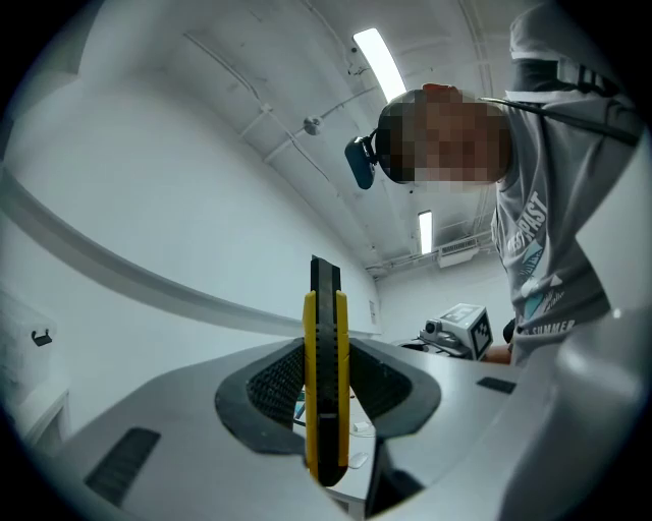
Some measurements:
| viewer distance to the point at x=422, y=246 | 258 cm |
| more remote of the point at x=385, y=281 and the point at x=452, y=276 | The point at x=385, y=281 |
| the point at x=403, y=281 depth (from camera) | 398 cm |
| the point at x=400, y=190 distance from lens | 217 cm |
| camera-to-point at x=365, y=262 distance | 366 cm |
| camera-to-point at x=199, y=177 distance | 82 cm |
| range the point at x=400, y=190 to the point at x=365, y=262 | 188 cm |
